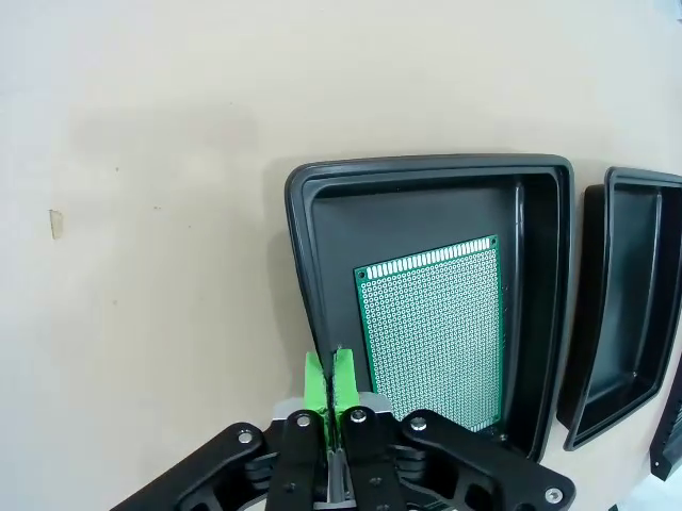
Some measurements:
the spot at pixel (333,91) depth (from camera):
6.0in
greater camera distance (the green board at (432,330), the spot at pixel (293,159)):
the green board at (432,330)
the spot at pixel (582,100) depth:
7.7in
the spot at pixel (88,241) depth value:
5.3in
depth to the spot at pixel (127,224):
5.5in
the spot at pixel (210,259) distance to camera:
6.0in
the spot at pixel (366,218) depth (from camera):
6.5in
